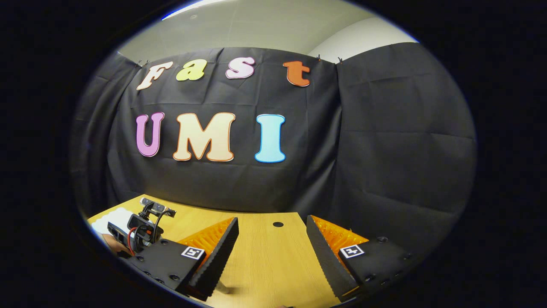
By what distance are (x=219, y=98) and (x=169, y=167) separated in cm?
54.0

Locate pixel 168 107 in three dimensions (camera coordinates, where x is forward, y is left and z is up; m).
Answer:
(0.591, 0.639, 0.346)

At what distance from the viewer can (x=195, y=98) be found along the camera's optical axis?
0.640 metres

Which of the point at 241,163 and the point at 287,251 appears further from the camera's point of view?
the point at 241,163

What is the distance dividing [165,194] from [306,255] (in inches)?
33.91

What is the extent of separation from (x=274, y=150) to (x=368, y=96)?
703 mm

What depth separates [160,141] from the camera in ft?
1.936

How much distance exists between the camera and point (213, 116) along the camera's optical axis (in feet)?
2.232

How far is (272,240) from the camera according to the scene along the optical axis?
498 mm

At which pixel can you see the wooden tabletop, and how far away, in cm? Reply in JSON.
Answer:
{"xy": [265, 261], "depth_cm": 36.1}

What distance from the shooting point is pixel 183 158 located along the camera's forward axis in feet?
2.105

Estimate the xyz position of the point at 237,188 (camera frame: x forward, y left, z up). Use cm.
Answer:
(72.3, 19.8, -19.2)

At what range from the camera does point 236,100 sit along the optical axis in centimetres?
71.0

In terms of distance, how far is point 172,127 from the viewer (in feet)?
2.002

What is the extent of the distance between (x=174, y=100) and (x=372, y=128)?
1.173 m

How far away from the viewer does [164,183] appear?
62.2cm

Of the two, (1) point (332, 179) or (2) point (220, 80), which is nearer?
(2) point (220, 80)
